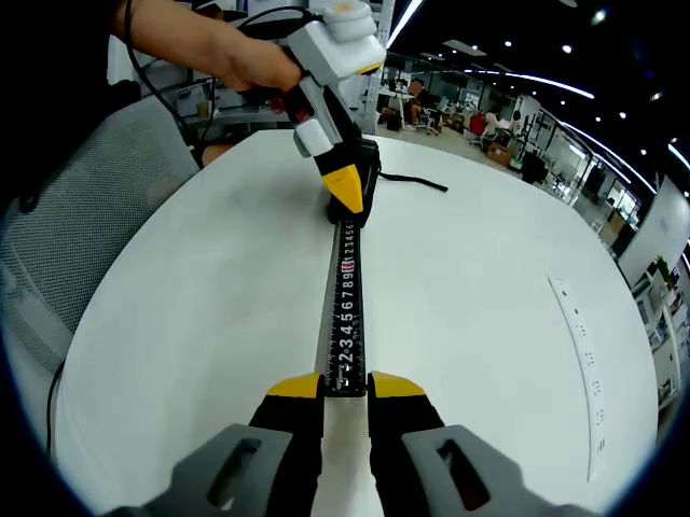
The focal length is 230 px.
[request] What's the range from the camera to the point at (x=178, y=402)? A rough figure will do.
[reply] 10 centimetres.
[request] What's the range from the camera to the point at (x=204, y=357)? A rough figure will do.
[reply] 13 centimetres.
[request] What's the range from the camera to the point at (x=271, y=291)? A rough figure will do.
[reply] 18 centimetres.
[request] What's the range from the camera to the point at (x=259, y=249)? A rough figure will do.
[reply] 21 centimetres.
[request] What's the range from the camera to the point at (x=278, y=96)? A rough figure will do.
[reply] 17 centimetres.
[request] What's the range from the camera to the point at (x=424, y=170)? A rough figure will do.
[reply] 39 centimetres.
